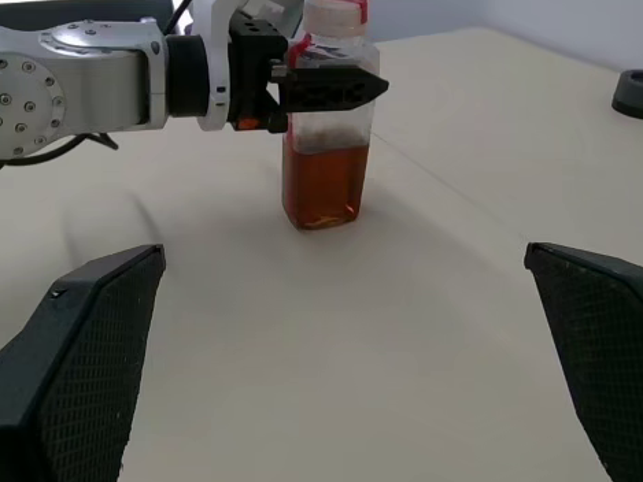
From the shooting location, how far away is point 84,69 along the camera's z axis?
0.839 feet

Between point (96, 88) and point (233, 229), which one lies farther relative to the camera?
point (233, 229)

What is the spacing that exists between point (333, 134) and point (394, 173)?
110 mm

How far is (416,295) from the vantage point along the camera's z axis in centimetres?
31.5

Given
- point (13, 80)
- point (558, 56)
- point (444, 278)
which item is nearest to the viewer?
point (13, 80)

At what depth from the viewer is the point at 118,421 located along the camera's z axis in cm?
7.7

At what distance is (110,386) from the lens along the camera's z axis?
2.91 inches

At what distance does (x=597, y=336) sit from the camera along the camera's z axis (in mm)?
83

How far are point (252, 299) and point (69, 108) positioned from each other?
0.464 ft

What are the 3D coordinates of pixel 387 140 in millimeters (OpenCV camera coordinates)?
(59, -90, 482)

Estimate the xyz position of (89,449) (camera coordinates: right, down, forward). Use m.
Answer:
(-0.029, 0.027, 0.068)

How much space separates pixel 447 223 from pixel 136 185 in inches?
9.29

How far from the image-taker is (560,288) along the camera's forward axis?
9.3 centimetres

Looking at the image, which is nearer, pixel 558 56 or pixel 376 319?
pixel 376 319

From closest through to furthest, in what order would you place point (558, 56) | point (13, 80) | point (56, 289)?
point (56, 289), point (13, 80), point (558, 56)

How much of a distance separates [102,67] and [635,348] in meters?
0.261

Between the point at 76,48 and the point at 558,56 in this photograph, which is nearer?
the point at 76,48

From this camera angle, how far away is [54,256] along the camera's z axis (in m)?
0.345

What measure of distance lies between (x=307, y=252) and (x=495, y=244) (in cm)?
12.2

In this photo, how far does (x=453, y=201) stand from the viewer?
15.64 inches

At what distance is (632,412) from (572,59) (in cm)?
72.9

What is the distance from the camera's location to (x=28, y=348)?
0.209ft

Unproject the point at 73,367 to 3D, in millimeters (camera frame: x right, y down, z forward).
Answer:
(-30, 15, 64)
